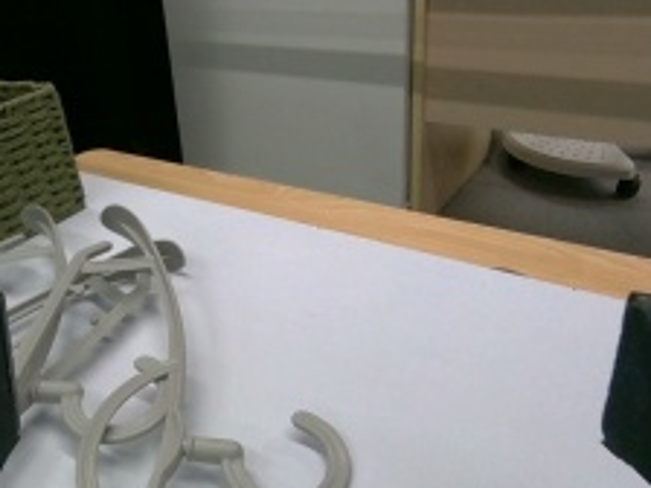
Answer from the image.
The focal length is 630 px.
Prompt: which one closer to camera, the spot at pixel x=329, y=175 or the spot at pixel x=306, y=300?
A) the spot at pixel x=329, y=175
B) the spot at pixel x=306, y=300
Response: B

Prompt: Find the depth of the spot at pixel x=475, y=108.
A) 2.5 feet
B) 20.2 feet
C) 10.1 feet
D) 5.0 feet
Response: D

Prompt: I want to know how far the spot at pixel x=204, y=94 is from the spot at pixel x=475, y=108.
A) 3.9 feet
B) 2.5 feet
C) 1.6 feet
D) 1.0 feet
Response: B

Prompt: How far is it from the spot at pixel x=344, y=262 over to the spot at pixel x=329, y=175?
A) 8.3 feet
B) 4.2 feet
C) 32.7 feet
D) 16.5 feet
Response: B

